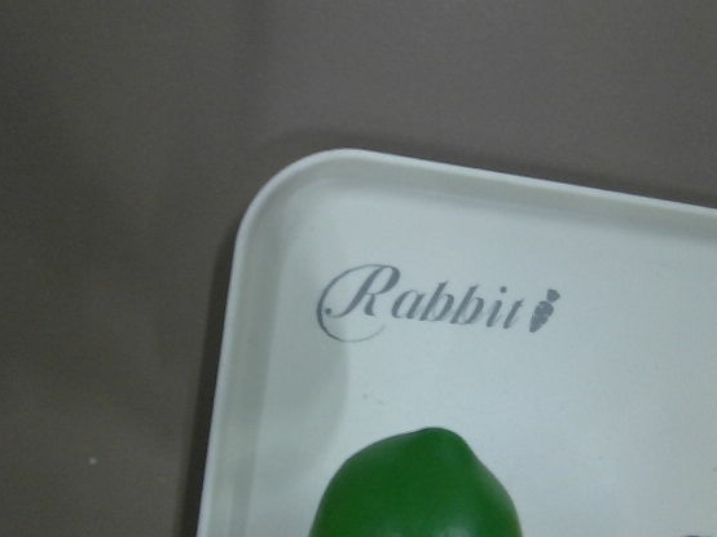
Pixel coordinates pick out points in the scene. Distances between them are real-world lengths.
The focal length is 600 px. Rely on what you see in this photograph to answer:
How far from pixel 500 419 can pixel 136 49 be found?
0.578ft

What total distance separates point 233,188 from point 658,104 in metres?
0.158

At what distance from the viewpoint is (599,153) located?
0.221m

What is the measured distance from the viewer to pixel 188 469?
201mm

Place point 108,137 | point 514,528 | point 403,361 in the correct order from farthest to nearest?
point 403,361 > point 108,137 > point 514,528

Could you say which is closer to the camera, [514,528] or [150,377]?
[514,528]

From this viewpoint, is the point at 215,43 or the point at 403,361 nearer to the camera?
the point at 215,43

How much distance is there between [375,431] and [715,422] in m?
0.145

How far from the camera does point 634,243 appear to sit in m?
0.227

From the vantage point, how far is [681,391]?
0.241m

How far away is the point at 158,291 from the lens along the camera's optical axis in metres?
0.192

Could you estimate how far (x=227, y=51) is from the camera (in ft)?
0.617

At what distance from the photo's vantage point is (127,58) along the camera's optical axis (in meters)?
0.182

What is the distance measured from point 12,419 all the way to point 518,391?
17.2 centimetres

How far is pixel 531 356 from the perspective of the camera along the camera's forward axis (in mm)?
224

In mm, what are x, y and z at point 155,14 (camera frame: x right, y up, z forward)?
(-61, 76, 182)

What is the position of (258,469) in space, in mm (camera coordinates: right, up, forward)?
(-34, -69, 206)

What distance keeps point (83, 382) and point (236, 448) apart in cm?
5.3

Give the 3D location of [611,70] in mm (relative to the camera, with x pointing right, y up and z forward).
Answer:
(91, 71, 218)

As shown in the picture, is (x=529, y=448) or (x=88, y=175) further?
(x=529, y=448)

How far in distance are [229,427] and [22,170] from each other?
102 millimetres

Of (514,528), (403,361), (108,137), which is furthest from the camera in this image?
(403,361)

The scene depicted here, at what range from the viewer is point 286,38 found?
191mm
